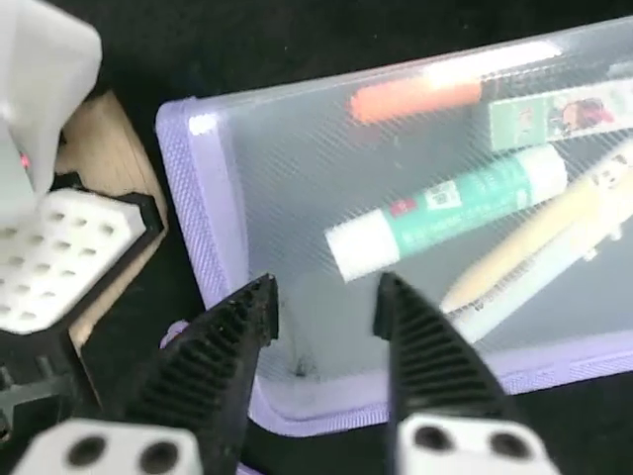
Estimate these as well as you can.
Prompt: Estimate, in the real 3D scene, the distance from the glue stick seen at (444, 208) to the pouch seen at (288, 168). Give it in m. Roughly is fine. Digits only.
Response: 0.06

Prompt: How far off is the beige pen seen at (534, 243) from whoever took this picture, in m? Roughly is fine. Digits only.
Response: 0.17

